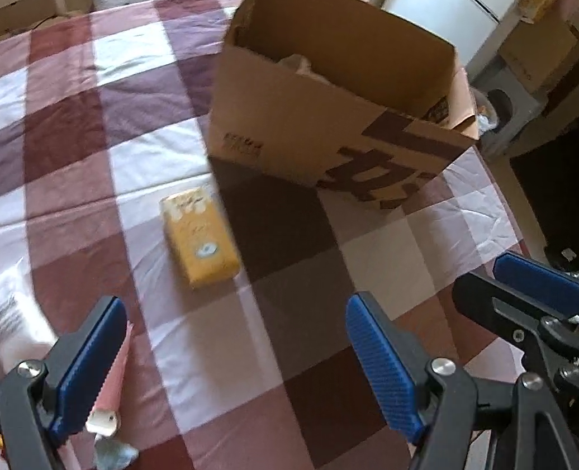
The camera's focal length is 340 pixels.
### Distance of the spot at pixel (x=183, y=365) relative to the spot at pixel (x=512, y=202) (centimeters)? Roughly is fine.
191

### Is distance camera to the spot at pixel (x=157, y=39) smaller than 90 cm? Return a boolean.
True

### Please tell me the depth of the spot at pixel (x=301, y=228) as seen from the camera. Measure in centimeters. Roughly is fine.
37

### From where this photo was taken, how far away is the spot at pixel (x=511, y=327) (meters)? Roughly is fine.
0.10

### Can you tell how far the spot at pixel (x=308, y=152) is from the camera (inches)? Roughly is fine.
12

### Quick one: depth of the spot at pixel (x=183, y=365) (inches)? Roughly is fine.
11

